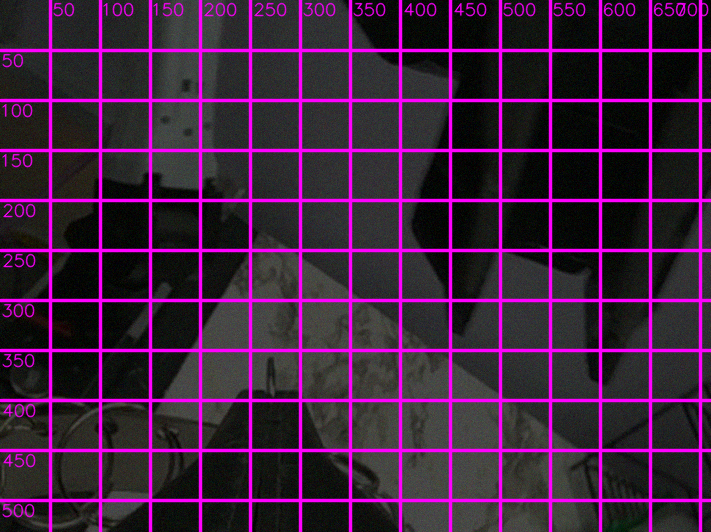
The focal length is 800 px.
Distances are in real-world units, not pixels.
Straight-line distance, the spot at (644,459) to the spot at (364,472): 42.5 centimeters.
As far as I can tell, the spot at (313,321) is 77.9 centimeters from the camera.
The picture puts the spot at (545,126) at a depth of 25.7 centimeters.
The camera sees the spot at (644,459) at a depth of 93.1 centimeters.
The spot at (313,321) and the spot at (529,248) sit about 52.2 centimeters from each other.
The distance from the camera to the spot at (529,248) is 27.1 centimeters.
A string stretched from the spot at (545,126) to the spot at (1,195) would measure 52.1 centimeters.
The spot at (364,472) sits 66.4 centimeters from the camera.
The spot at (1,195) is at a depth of 64.1 centimeters.
